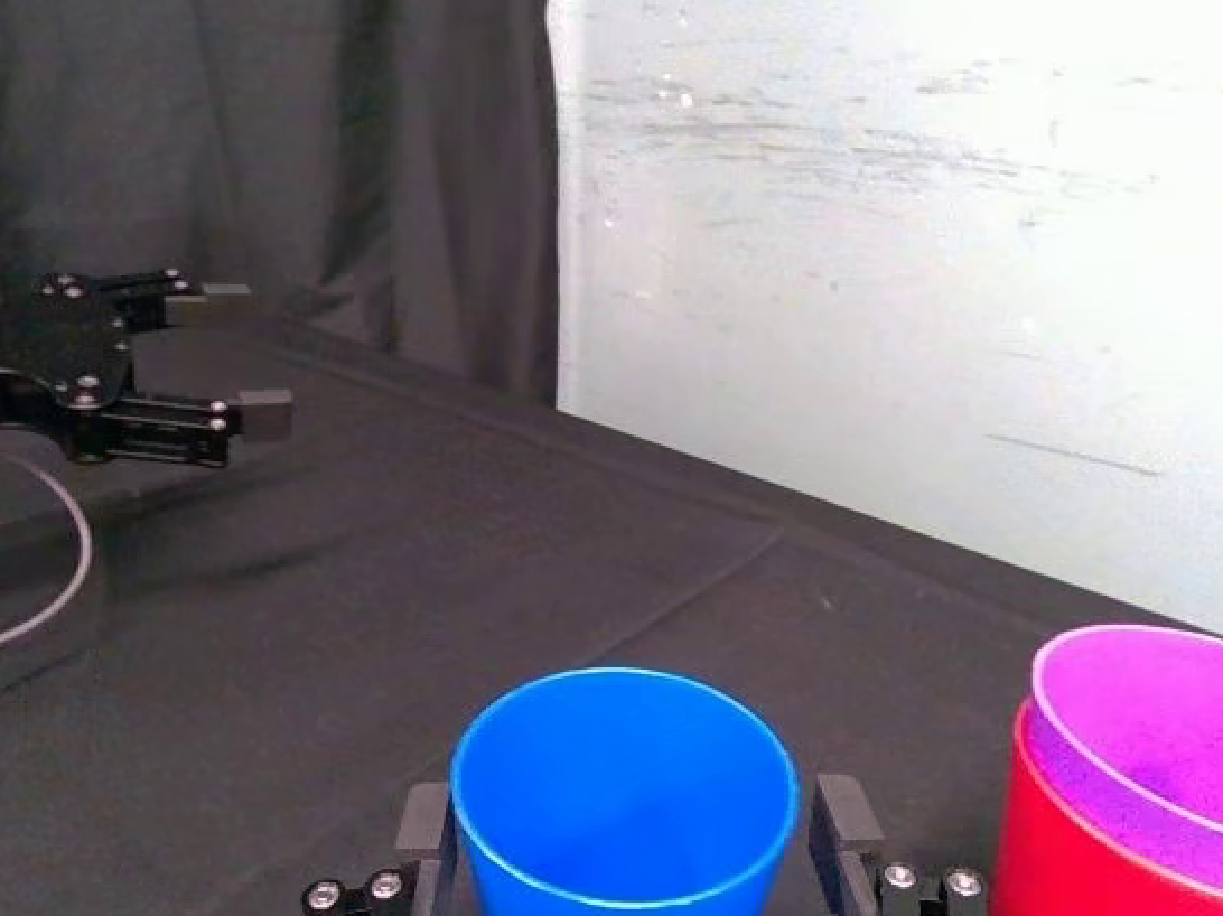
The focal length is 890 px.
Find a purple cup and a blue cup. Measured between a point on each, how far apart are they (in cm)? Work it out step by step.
Purple cup: pixel (1154, 724), depth ≈ 19.2 cm
Blue cup: pixel (626, 798), depth ≈ 20.3 cm
Difference in the image plane ≈ 11.7 cm
Depth difference = 20.3 − 19.2 = 1.1 cm
Total distance = √(difference in the image plane² + depth difference²) = √(11.7² + 1.1²) = 11.8 cm
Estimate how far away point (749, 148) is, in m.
0.728
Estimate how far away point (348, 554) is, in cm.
40.2
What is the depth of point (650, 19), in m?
0.749
